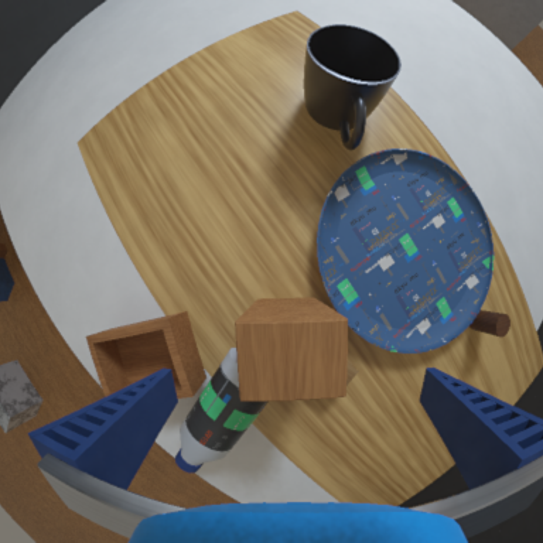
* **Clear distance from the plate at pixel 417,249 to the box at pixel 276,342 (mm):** 11
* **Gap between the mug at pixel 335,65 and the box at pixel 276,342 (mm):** 139
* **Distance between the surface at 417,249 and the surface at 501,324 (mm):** 128
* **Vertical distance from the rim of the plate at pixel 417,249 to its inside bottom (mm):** 16
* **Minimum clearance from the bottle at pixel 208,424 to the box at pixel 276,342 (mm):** 15
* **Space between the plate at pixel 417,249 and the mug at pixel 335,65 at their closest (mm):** 14
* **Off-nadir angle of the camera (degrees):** 2
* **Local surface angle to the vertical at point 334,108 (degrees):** 4
